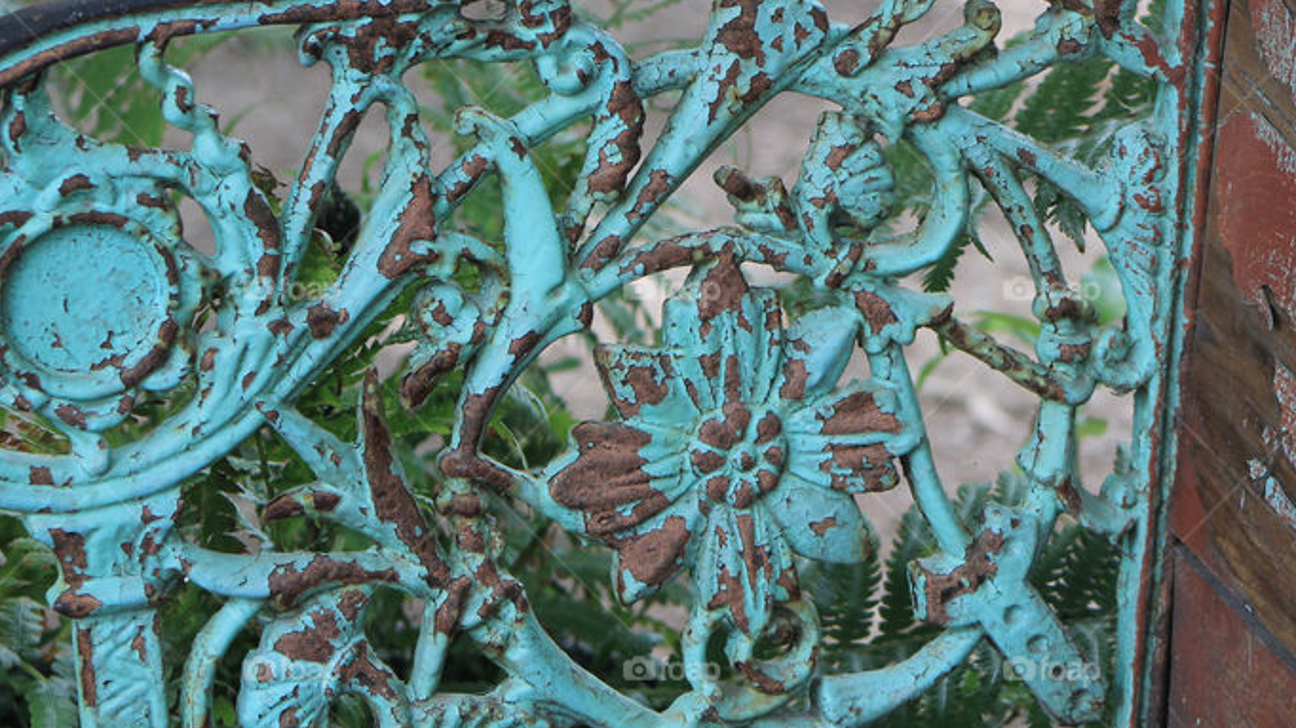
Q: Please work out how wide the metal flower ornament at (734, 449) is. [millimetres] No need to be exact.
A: 114 mm
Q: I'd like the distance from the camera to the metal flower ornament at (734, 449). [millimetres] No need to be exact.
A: 958 mm
